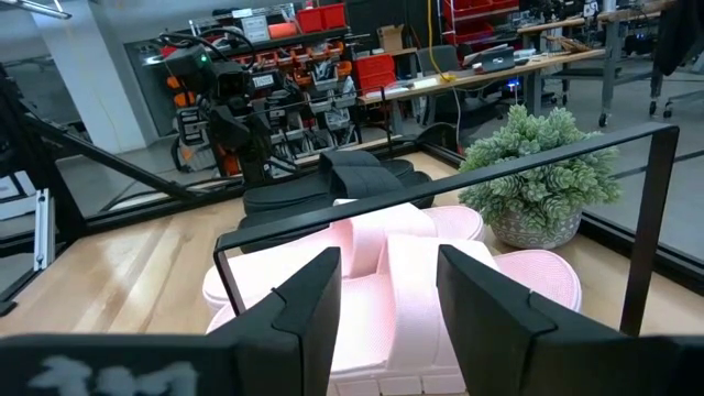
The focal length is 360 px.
wrist image vertical delta from the gripper's centerline to the pink slide at [265, 267] (cm; positive means up)	-10.7
distance, fingertips to the plant at [543, 193] (cm)	25.3
the pink slide at [265, 267] lateral offset from the fingertips (cm; count right as positive)	-8.7
depth of the pink slide at [265, 267] (cm)	30.7
